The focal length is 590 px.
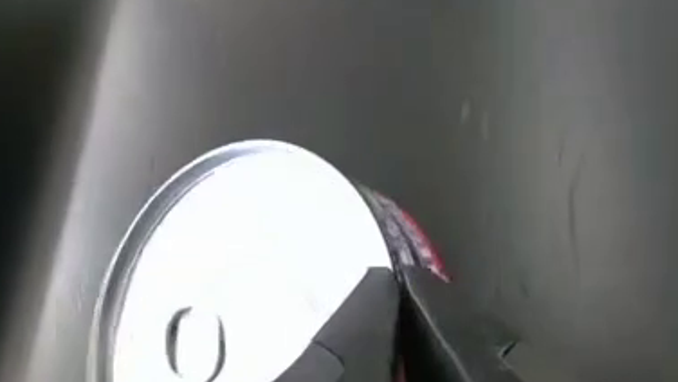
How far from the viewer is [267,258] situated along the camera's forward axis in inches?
5.01

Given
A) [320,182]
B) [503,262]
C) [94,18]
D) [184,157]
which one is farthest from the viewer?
[94,18]

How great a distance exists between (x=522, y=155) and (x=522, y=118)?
1.2cm

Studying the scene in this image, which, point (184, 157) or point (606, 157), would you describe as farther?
point (184, 157)

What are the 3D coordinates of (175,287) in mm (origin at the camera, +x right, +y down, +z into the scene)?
(-38, 23, 137)

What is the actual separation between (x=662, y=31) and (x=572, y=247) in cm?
6.7

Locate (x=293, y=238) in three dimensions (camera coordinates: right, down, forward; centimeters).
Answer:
(-1.0, 1.0, 12.5)

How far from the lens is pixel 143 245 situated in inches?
5.71

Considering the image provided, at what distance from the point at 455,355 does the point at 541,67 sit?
120mm

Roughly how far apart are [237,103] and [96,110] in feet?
0.198

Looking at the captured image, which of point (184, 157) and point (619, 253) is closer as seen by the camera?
point (619, 253)

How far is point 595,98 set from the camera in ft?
0.520

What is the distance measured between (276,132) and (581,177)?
0.093m

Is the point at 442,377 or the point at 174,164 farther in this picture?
the point at 174,164

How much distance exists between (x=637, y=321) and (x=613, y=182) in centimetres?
3.5

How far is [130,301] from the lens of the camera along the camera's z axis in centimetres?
14.2

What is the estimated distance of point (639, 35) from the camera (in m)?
0.161

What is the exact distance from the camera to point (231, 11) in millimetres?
216

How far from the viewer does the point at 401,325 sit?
85 mm

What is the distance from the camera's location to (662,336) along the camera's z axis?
133mm

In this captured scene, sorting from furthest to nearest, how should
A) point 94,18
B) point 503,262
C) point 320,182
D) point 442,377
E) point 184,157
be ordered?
point 94,18 > point 184,157 > point 503,262 > point 320,182 > point 442,377

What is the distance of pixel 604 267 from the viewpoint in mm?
143

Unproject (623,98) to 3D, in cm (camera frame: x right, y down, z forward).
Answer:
(7.7, -2.5, 15.6)
